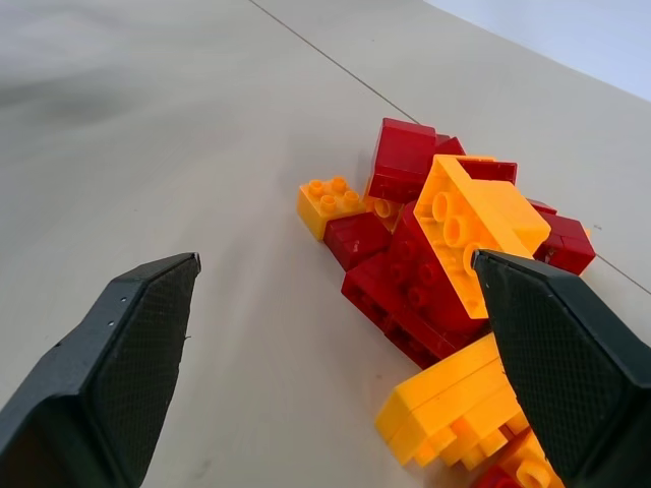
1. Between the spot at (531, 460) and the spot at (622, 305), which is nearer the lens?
spot at (531, 460)
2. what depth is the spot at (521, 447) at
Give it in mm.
143
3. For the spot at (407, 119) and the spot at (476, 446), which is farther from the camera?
spot at (407, 119)
